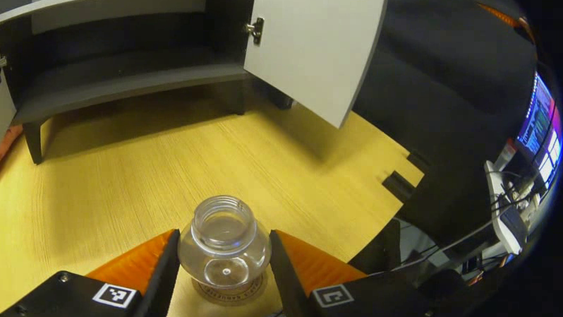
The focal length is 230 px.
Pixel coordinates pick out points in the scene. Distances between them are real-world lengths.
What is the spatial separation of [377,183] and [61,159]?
0.57m

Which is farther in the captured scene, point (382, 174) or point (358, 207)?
point (382, 174)

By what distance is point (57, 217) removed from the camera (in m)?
0.18

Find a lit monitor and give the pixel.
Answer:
(540,123)

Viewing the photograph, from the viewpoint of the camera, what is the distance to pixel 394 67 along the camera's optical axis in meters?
0.81

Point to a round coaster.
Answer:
(229, 294)

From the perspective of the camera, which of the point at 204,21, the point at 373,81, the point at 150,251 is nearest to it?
the point at 150,251

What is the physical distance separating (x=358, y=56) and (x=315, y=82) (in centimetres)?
7.7

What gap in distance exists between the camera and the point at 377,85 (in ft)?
2.80

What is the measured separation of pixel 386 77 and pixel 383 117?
0.746ft

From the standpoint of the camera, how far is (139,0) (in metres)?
0.32

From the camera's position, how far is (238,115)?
449 mm

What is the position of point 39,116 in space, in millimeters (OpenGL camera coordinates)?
(-325, 59, -167)

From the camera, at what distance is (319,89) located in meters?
0.28

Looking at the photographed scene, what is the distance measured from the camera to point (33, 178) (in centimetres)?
19.0

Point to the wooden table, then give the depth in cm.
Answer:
[112, 180], 25.6 cm

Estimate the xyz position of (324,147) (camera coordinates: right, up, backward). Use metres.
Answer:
(0.087, 0.024, -0.442)

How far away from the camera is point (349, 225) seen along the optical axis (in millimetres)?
316

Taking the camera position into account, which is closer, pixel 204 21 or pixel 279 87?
pixel 279 87

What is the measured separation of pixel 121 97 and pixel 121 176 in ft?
0.45
